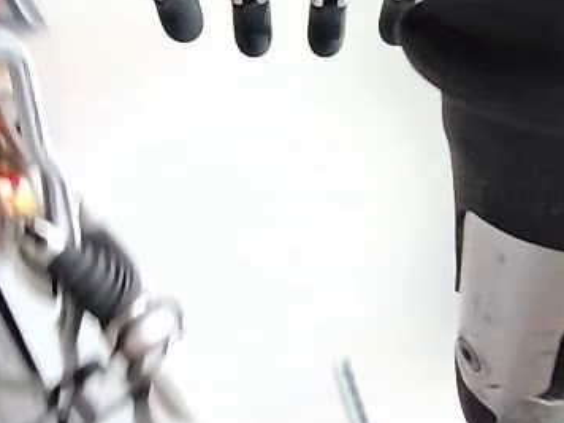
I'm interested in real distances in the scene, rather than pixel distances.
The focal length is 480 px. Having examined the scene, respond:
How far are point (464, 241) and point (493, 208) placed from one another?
0.014 metres

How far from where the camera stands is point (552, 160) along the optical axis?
75 mm

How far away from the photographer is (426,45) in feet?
0.232

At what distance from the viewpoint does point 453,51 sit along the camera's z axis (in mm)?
67

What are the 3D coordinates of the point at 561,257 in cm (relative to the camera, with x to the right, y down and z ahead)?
(5.3, 0.9, 9.0)

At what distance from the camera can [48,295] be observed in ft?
1.539

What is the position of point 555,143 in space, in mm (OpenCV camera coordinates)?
(43, -11, 73)

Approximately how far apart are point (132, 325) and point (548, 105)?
1.563 feet

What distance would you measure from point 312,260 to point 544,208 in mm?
1800

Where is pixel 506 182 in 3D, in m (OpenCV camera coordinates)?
(0.040, -0.005, 0.085)

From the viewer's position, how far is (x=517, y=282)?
0.098 m

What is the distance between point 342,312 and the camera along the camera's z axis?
1.958m

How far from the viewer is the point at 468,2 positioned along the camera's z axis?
59 millimetres

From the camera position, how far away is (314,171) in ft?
5.837

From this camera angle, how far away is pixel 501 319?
0.106m

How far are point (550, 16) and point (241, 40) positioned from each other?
14.8 cm
